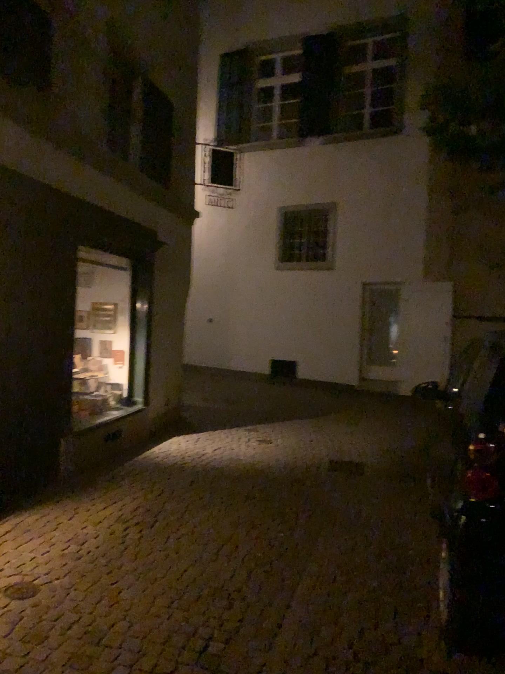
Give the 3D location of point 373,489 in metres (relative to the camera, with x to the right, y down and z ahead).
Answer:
(1.07, 1.40, 4.91)

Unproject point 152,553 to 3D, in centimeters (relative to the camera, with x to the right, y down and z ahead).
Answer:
(-62, 140, 351)

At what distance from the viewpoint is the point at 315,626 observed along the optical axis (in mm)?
2826

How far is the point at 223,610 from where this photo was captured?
9.57ft

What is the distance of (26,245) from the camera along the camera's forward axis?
408 centimetres

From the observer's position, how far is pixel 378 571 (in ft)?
11.4

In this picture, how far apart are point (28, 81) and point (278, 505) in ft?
12.2

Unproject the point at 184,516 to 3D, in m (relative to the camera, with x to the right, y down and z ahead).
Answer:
(-0.50, 1.38, 4.17)

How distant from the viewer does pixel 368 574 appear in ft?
11.2

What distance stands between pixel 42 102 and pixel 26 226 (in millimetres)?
930

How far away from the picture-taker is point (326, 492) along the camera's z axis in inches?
191

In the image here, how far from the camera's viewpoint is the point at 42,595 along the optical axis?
2.92m

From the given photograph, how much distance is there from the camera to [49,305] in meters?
4.55

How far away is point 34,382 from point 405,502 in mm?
3122

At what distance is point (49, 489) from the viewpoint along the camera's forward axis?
174 inches

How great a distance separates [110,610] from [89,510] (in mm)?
1356
